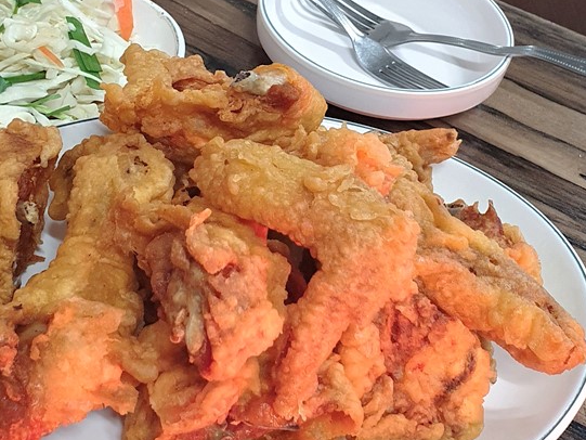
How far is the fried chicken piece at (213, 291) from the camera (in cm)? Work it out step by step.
Opposite edges: (162, 210), (273, 344)
Physical size: about 6.0 cm
Apparent size = sqrt((273 - 162)^2 + (344 - 210)^2) = 174 px
Focal length: about 650 px
Distance = focal length * physical size / apparent size = 650 * 6.0 / 174 = 22.4 cm
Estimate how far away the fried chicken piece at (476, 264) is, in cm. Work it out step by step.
Opposite edges: (389, 195), (585, 359)
Physical size: about 9.9 cm
Apparent size = sqrt((585 - 389)^2 + (359 - 195)^2) = 256 px
Distance = focal length * physical size / apparent size = 650 * 9.9 / 256 = 25.1 cm
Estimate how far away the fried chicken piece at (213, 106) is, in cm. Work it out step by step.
Opposite edges: (103, 96), (319, 126)
Physical size: about 9.1 cm
Apparent size = sqrt((319 - 103)^2 + (126 - 96)^2) = 218 px
Distance = focal length * physical size / apparent size = 650 * 9.1 / 218 = 27.1 cm
